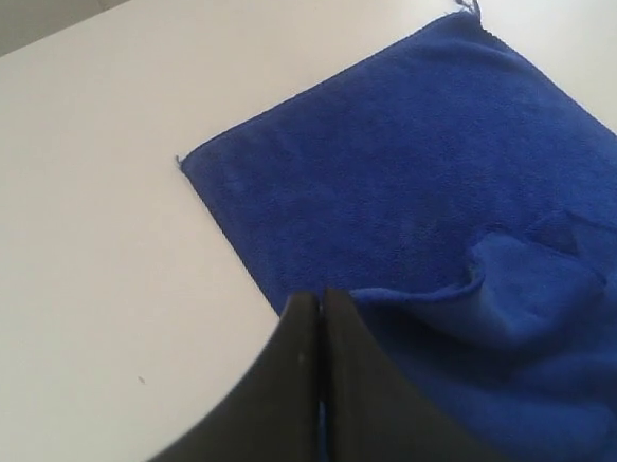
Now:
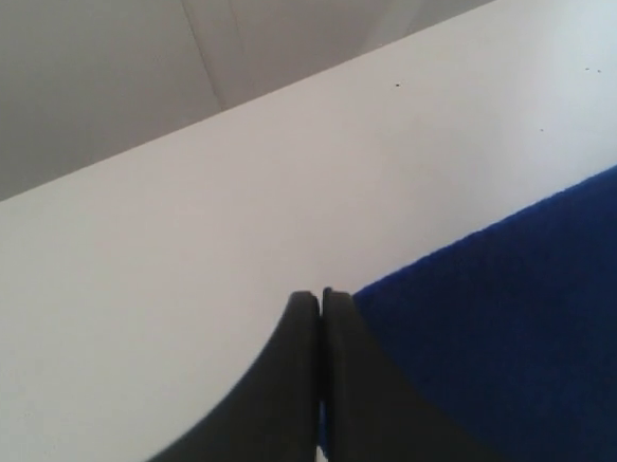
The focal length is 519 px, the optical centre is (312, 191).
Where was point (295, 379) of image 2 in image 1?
on the gripper
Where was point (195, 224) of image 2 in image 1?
[96, 77]
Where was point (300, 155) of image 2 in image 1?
[165, 32]
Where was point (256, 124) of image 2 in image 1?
[134, 15]
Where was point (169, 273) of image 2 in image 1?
[82, 104]
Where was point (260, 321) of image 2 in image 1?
[142, 122]
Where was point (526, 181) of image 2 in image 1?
[304, 36]
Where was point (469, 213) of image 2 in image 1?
[269, 56]
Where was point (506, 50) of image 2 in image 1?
out of view
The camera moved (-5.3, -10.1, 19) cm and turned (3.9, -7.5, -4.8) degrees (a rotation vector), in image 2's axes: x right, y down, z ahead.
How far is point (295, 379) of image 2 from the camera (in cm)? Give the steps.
In image 1: it moves with the camera, so can't triangulate
Depth ≈ 8.0 cm
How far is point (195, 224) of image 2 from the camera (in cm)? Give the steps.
In image 1: (96, 77)
Lens distortion: small
Without the rotation = (96, 77) rotated by (-3.9, 7.5, 4.8) degrees = (182, 104)
Disparity in y = 104 − 224 = -120 px
Pixels from centre = 104 − 191 = -87 px
Depth = (focal length × move down − pixels from centre × move ahead) ÷ disparity = (519 × (-10.1) − (-87) × 19) ÷ (-120) = (-5241.9 − (-1653)) ÷ (-120) = -3588.9 ÷ (-120) = 29.9 cm
